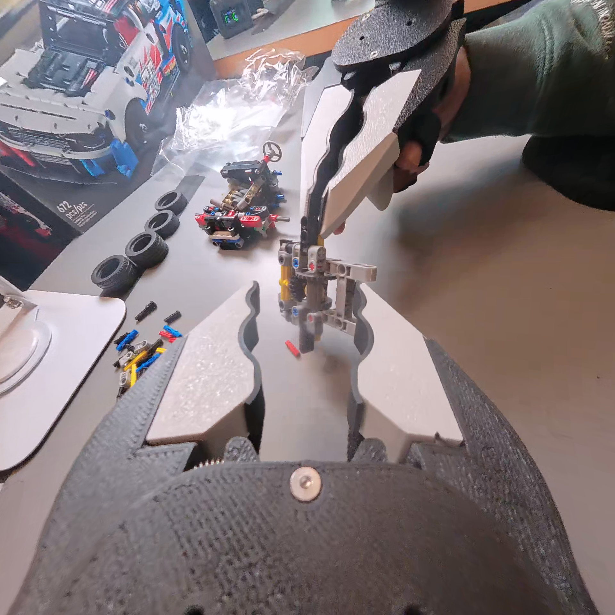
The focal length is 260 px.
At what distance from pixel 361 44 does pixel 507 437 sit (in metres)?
0.223

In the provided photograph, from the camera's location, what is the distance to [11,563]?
0.570 ft

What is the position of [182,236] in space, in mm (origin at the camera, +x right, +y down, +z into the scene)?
(-160, -91, 331)

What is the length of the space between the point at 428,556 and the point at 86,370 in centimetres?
30.8

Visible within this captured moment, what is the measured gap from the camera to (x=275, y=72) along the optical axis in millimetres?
416

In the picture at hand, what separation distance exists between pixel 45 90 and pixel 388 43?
0.430m

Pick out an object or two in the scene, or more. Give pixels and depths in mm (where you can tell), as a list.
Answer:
- empty plastic bag (233, 106): 400 mm
- red pin (292, 348)

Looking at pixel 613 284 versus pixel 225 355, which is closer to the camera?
pixel 225 355

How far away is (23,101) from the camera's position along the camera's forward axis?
0.314 metres

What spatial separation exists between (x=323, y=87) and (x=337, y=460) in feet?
0.799

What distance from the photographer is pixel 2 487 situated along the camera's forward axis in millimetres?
205

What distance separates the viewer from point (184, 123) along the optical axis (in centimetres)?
39.7

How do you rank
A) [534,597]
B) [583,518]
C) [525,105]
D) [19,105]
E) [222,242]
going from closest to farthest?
[534,597] < [583,518] < [525,105] < [222,242] < [19,105]

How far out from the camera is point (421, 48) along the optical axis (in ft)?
0.474

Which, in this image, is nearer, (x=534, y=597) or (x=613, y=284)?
(x=534, y=597)

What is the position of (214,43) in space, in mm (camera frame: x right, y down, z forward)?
(-223, -630, 615)

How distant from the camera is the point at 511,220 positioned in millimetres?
217

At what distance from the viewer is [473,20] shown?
1.318 ft
